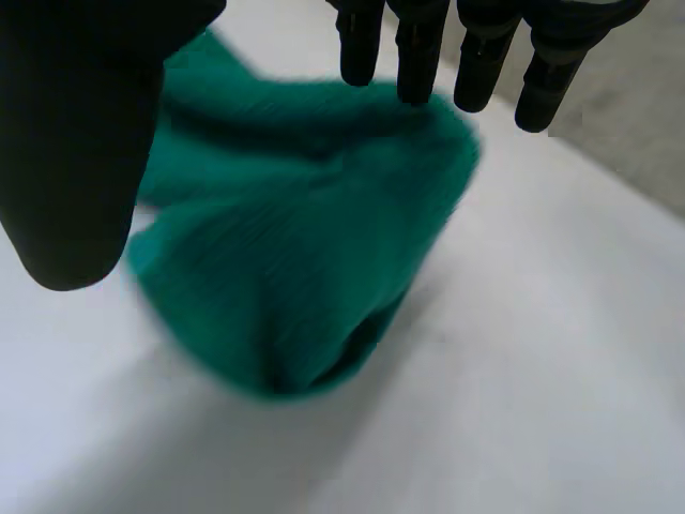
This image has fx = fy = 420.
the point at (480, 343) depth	25 cm.
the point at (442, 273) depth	29 cm.
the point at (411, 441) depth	19 cm.
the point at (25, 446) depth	15 cm.
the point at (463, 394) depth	22 cm.
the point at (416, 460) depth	19 cm.
